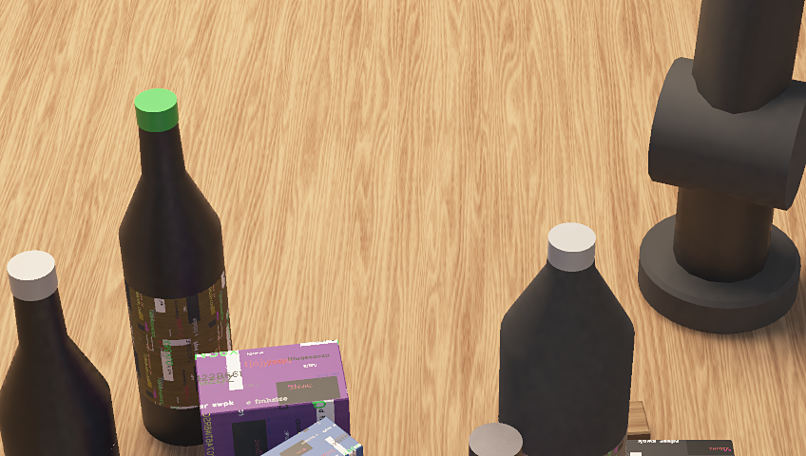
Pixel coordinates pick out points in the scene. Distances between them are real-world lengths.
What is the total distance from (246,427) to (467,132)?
1.982 feet

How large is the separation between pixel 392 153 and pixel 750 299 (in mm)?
397

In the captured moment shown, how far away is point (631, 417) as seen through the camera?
59.92 inches

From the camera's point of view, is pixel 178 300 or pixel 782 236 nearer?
pixel 178 300

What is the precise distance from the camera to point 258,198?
1792 millimetres

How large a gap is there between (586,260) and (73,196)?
70.5 cm

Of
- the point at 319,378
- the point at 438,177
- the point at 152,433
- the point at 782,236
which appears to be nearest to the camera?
the point at 319,378

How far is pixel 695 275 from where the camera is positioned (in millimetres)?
1639

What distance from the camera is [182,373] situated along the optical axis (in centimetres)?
149.0

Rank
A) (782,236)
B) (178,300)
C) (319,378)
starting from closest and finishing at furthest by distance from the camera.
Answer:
(319,378) → (178,300) → (782,236)

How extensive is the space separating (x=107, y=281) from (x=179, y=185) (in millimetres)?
311

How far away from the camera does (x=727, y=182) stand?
1557 millimetres

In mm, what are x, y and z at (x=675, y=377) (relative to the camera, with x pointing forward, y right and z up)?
(1592, 221, -121)

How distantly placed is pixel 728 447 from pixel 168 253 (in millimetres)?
441

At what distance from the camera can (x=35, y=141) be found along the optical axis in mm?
1869

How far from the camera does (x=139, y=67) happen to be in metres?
1.97

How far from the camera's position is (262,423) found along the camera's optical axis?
4.381 ft

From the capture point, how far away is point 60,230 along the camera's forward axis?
175.8 cm

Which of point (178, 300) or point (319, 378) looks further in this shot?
point (178, 300)

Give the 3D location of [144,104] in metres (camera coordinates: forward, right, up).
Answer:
(1.378, -0.181, 0.086)

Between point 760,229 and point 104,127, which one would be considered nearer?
point 760,229

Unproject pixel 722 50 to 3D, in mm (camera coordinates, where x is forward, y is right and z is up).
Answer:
(1520, 248, 137)

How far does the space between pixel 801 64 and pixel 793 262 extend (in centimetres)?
36.7
